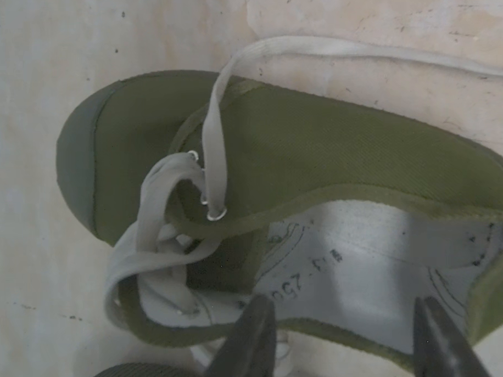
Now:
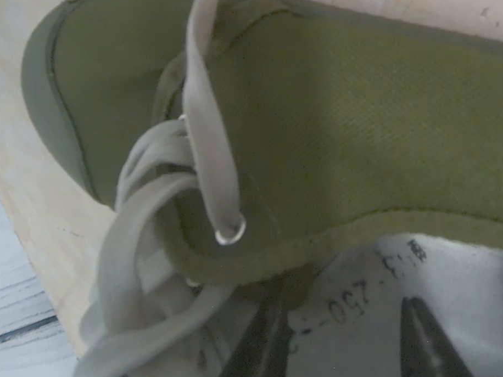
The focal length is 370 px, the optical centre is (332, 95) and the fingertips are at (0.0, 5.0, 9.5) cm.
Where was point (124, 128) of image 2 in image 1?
[131, 169]
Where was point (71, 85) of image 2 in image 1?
[103, 137]
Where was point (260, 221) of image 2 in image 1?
[237, 206]
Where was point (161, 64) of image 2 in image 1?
[184, 117]
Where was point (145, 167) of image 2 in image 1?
[166, 168]
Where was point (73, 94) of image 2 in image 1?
[103, 144]
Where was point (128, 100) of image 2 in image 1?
[139, 150]
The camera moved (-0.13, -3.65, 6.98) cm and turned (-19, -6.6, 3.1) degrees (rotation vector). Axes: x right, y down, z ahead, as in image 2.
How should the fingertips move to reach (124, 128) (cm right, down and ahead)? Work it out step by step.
Same point in image 1: (131, 169)
Lens distortion: small
Corrected for the turn = (131, 169) rotated by (19, 6.6, -3.1) degrees = (186, 53)
Shift in y = 53 - 128 = -75 px
Pixels from centre = 53 - 95 = -42 px
Depth = (focal length * move down - pixels from centre * move ahead) / shift = (370 * (-3.65) - (-42) * 6.98) / (-75) = (-1350.5 - (-293.16)) / (-75) = -1057.34 / (-75) = 14.1 cm
Right of the camera = (x - centre x) * depth / focal length = (124 - 332) * 14.1 / 370 = -7.9 cm
Down from the camera = (y - centre y) * depth / focal length = (128 - 95) * 14.1 / 370 = 1.3 cm
Offset = (right, down, depth) - fingertips = (-7.9, 1.3, 14.1) - (0.0, 5.0, 9.5) = (-7.9, -3.7, 4.6) cm
Between the fingers? no
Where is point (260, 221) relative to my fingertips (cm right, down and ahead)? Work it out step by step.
Same point in image 1: (237, 206)
Lens distortion: small
Corrected for the turn = (237, 206) rotated by (19, 6.6, -3.1) degrees = (287, 83)
Shift in y = 83 - 221 = -138 px
Pixels from centre = 83 - 95 = -12 px
Depth = (focal length * move down - pixels from centre * move ahead) / shift = (370 * (-3.65) - (-12) * 6.98) / (-138) = (-1350.5 - (-83.76)) / (-138) = -1266.74 / (-138) = 9.2 cm
Right of the camera: about -1.8 cm
Down from the camera: about 2.9 cm
Offset = (right, down, depth) - fingertips = (-1.8, 2.9, 9.2) - (0.0, 5.0, 9.5) = (-1.8, -2.1, -0.3) cm
Between the fingers? no
